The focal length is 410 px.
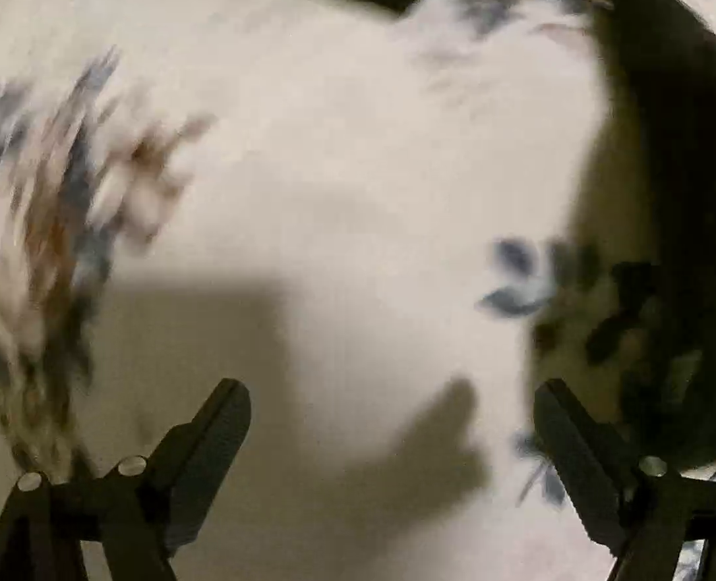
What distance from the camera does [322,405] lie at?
0.15 m

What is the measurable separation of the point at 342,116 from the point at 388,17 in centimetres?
6.8

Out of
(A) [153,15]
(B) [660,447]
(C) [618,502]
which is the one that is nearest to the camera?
(C) [618,502]

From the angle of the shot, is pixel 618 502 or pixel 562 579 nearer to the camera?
pixel 618 502

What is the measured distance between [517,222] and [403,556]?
14.6cm

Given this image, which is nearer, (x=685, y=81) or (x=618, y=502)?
(x=618, y=502)

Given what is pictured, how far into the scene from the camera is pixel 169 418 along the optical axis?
145 mm

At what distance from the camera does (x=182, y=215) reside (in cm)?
15.8

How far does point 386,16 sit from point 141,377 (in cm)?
20.4

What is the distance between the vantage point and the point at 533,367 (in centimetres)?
15.0

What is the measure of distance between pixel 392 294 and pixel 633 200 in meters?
0.13

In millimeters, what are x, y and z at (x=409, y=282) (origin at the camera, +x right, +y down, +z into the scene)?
(19, -3, 155)

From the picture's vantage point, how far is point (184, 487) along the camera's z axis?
73 millimetres

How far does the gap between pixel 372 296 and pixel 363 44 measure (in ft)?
0.40

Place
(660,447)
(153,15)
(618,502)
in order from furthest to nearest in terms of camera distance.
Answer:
1. (153,15)
2. (660,447)
3. (618,502)

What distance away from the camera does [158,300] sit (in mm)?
152

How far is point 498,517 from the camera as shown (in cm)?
14.2

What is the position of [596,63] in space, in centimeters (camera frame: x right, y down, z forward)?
(13.1, -12.6, 17.3)

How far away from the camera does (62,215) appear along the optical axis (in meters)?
0.16

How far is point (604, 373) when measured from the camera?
15.0 cm

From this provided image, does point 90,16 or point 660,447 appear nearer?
point 660,447

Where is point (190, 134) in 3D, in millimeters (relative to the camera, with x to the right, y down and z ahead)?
(-76, -69, 163)

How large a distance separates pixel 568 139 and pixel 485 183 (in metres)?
0.05
